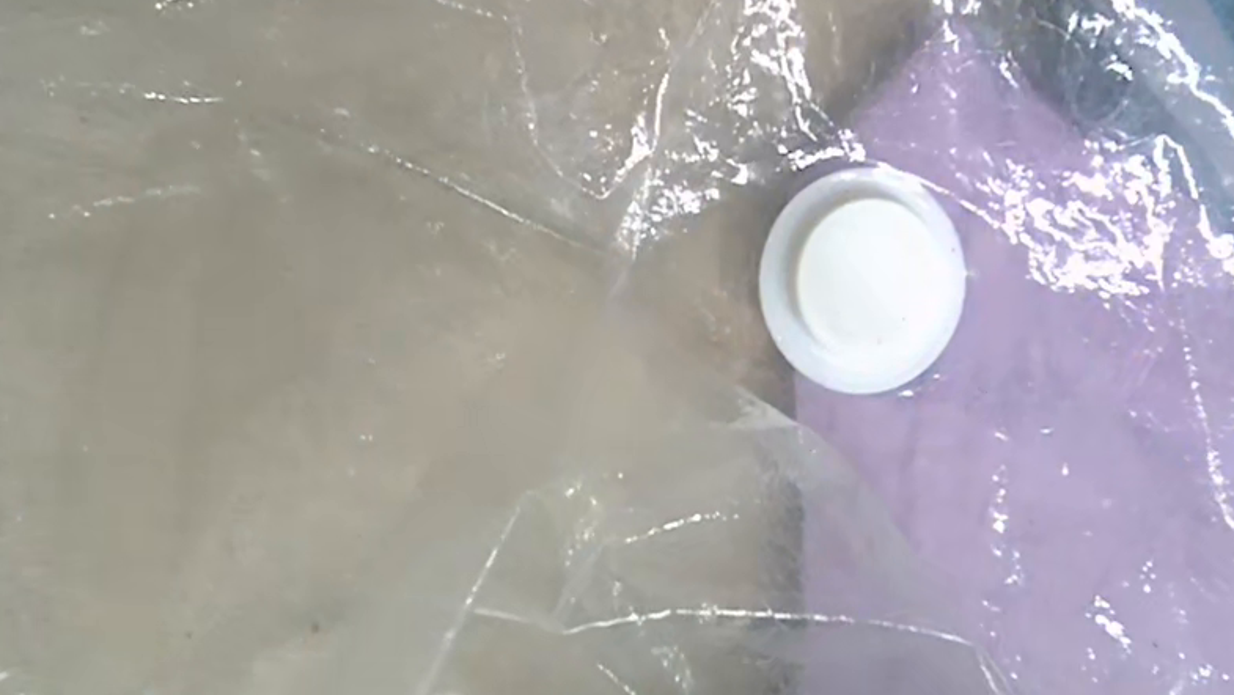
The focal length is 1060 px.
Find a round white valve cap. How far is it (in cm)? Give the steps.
Position in the image: (859, 263)
Edges: (863, 169), (863, 393)
Apparent size = 393 - 169 = 224 px
Physical size ≈ 5.8 cm
Depth = focal length · physical size / apparent size = 1060 · 5.8 / 224 = 27.4 cm
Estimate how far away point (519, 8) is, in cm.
26.0
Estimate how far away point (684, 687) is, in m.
0.270
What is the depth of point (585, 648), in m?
0.259
